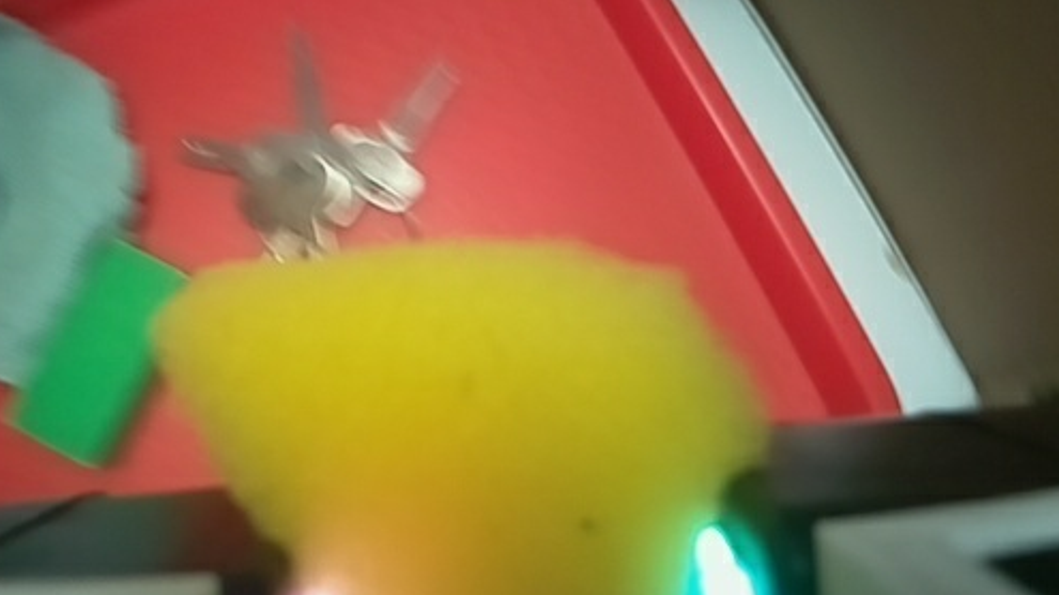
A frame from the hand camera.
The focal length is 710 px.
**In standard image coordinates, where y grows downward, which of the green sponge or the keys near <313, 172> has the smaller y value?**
The keys.

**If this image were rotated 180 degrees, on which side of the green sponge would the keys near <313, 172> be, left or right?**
Left.

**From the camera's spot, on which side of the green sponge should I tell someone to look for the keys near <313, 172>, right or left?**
Right.

